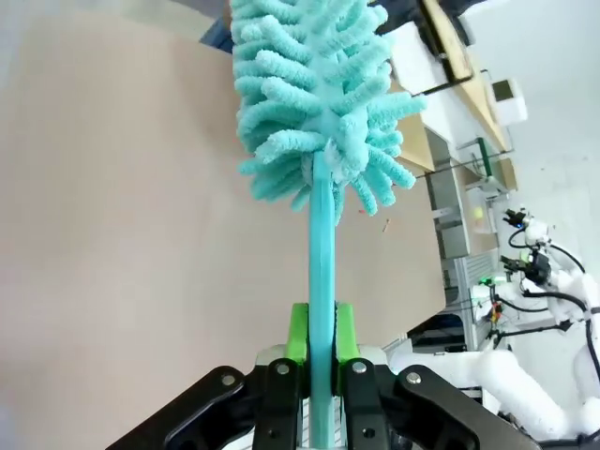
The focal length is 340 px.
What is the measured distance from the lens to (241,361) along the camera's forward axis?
0.461 m

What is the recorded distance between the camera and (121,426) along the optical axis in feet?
1.022

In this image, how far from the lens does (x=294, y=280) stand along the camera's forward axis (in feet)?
1.884

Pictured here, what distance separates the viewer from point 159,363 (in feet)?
1.217

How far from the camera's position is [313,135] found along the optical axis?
122 millimetres

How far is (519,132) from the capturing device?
293.9 centimetres

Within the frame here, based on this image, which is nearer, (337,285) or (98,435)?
(98,435)

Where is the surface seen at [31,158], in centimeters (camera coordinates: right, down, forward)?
(-30.2, -8.0, 29.2)

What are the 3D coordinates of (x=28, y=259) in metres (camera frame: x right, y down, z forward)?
(-0.287, 0.031, 0.278)

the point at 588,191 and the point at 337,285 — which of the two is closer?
the point at 337,285

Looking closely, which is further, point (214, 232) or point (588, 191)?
point (588, 191)

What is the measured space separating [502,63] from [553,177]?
1294mm

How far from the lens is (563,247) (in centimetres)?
269.3

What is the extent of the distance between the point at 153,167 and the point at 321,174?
1.173 feet

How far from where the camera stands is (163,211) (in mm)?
417

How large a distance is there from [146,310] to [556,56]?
3282mm

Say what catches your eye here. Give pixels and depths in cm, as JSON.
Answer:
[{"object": "teal duster", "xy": [319, 104], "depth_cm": 12.4}]

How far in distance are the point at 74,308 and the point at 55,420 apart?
0.131 m
